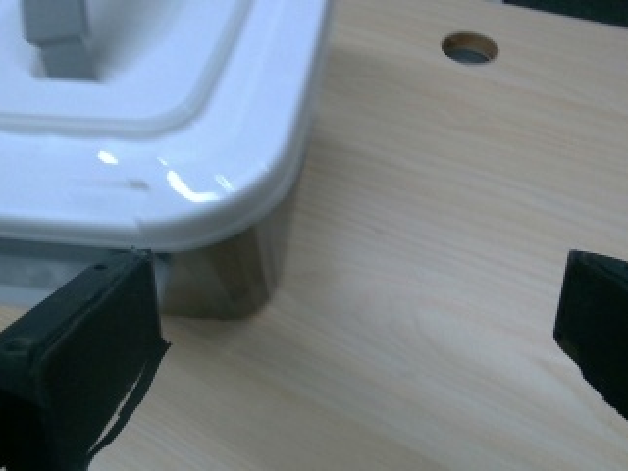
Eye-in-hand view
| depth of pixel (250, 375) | 225 mm. |
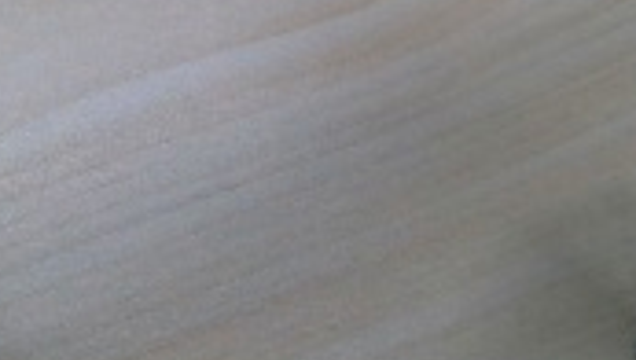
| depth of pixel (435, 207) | 106 mm. |
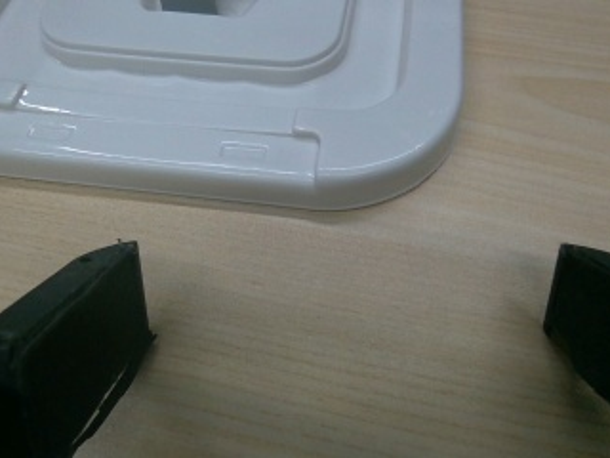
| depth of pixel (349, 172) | 103 mm. |
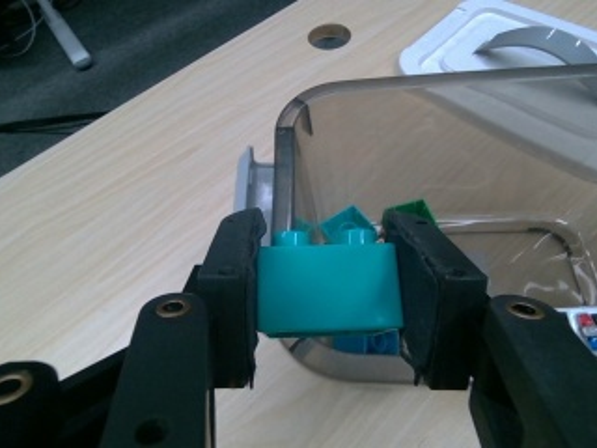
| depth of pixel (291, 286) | 95 mm. |
